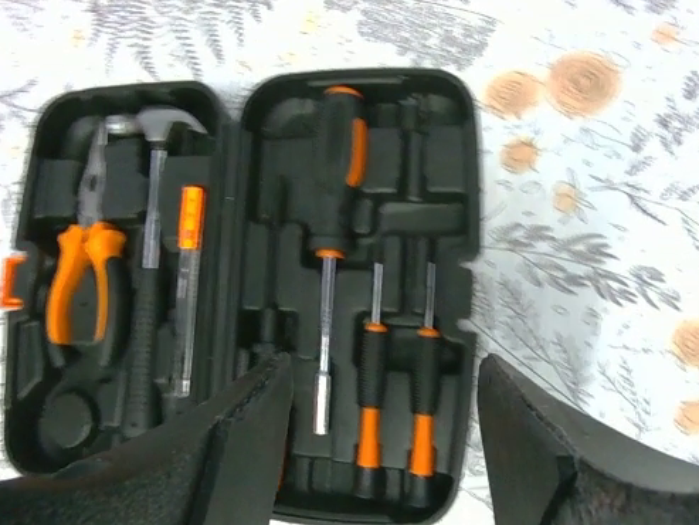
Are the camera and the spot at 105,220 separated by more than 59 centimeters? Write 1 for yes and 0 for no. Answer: 0
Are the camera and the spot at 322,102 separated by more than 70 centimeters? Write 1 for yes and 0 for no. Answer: 0
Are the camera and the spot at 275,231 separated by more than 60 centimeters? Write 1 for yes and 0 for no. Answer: 0
